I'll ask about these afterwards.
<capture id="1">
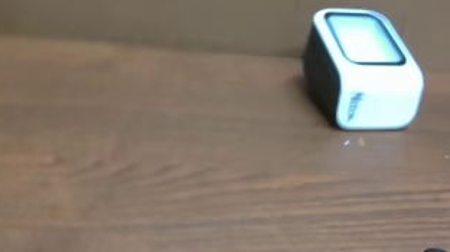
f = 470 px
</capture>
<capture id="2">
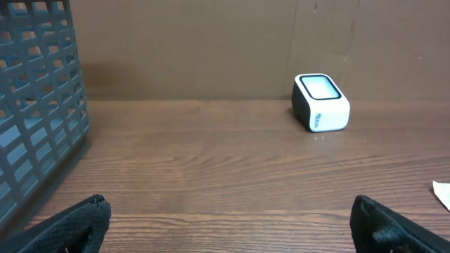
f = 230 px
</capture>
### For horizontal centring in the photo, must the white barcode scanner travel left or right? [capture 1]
left

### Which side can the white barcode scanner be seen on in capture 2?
right

